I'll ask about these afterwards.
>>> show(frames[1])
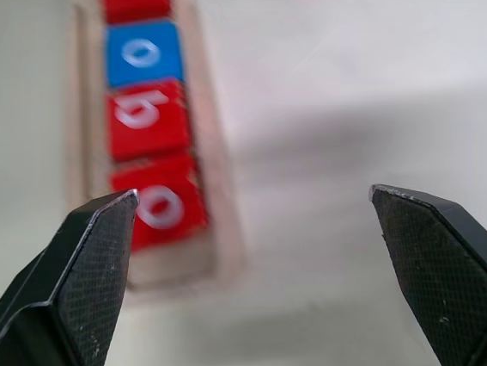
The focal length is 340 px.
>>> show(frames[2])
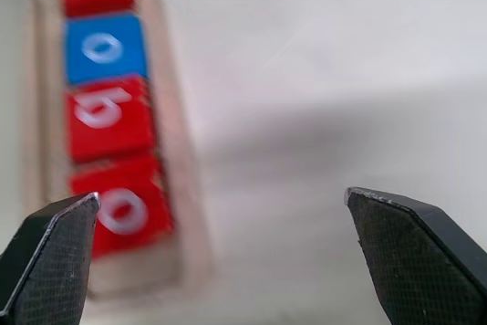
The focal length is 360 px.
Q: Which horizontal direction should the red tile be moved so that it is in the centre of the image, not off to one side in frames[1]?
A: Right
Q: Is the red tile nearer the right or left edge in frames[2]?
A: Left
